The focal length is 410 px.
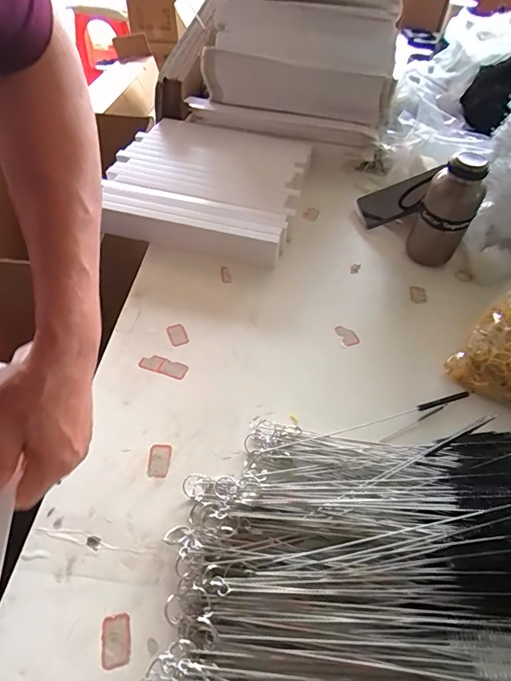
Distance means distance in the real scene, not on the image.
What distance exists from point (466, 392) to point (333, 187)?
1.535 feet

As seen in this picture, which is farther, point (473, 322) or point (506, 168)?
point (506, 168)

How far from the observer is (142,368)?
51.3 centimetres

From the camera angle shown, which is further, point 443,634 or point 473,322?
point 473,322

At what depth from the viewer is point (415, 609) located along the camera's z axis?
1.070 ft

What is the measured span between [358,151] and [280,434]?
575 millimetres

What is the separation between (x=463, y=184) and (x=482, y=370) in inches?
9.78

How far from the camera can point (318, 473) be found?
425 mm

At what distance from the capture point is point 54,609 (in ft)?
1.158

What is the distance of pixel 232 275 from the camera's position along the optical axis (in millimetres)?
631

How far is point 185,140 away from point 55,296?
0.613m

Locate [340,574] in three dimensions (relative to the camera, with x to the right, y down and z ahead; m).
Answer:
(0.074, 0.202, 0.353)

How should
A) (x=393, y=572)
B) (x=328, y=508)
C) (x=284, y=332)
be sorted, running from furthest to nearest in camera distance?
(x=284, y=332), (x=328, y=508), (x=393, y=572)

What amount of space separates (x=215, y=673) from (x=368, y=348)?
15.09 inches

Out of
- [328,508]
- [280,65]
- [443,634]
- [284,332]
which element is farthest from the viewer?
[280,65]

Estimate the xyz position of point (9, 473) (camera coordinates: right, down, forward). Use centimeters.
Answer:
(-17.8, 9.6, 29.7)

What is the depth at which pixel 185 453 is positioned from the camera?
0.450 metres

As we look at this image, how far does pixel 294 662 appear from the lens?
1.047 feet

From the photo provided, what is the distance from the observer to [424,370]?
513mm

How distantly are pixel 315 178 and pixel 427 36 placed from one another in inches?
26.99

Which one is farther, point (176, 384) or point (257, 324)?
point (257, 324)

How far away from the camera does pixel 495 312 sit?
50.4 centimetres

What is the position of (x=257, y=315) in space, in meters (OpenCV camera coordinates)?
(0.003, -0.036, 0.585)
